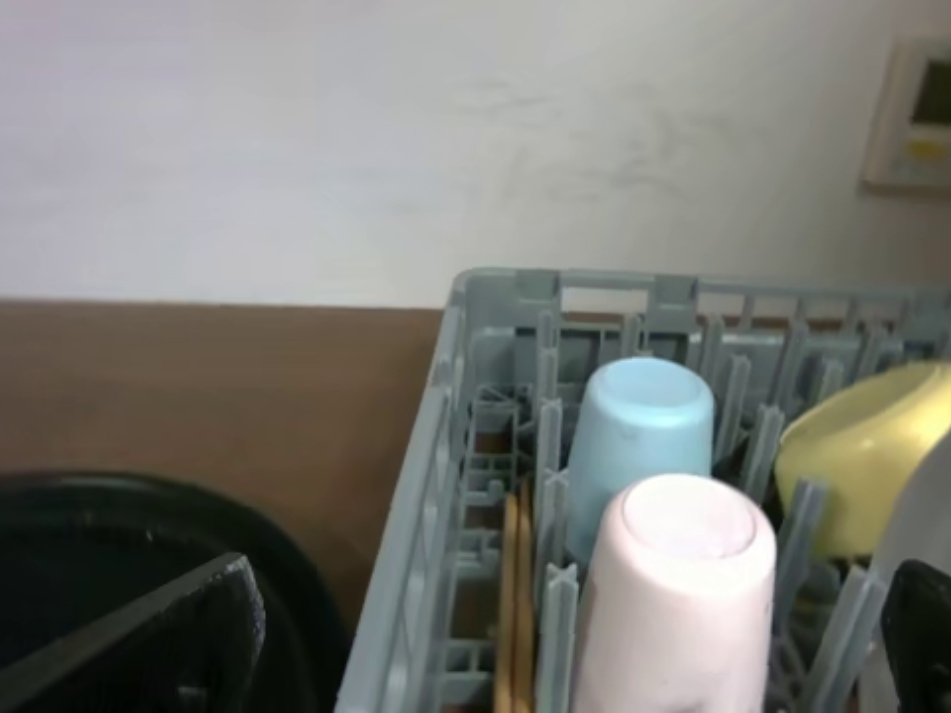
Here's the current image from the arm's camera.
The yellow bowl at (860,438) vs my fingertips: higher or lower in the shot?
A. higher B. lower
A.

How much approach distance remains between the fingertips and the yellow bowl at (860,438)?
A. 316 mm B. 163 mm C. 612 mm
B.

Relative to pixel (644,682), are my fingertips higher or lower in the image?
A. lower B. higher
B.

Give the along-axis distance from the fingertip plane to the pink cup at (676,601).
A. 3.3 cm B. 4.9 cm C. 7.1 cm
C.

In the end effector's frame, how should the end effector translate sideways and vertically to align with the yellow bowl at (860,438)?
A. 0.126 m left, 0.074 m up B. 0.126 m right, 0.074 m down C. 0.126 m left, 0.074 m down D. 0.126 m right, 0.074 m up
B.

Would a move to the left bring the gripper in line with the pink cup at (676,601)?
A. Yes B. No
B.

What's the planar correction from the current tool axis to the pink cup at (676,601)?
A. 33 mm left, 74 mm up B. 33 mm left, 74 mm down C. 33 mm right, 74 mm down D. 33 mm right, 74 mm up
C.

